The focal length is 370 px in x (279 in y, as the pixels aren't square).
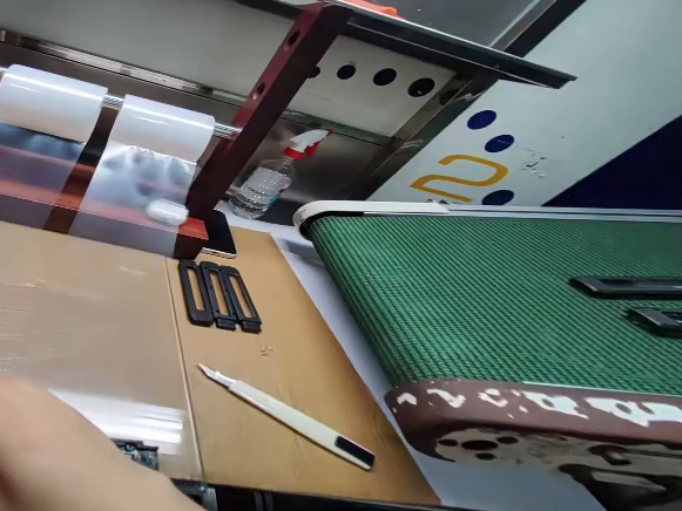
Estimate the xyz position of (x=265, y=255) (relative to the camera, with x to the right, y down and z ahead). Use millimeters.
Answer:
(-103, 7, 628)

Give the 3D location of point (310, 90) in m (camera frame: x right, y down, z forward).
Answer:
(-0.025, -0.350, 0.622)

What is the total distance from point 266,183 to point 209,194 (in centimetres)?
22.0

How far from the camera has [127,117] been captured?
0.336 metres

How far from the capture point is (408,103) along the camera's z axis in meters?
0.718

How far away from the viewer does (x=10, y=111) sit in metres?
0.263

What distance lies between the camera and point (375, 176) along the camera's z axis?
2.631 ft

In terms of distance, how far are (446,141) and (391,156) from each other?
0.121m

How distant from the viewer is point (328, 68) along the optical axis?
608mm

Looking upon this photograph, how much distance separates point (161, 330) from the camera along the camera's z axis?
37.1 centimetres

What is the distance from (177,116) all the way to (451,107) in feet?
1.617

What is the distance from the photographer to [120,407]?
277mm

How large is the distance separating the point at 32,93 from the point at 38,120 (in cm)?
4.1

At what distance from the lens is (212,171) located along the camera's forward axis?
460mm

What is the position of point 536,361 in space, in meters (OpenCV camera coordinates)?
(0.136, 0.108, 0.456)

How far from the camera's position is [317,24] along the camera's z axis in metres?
0.351
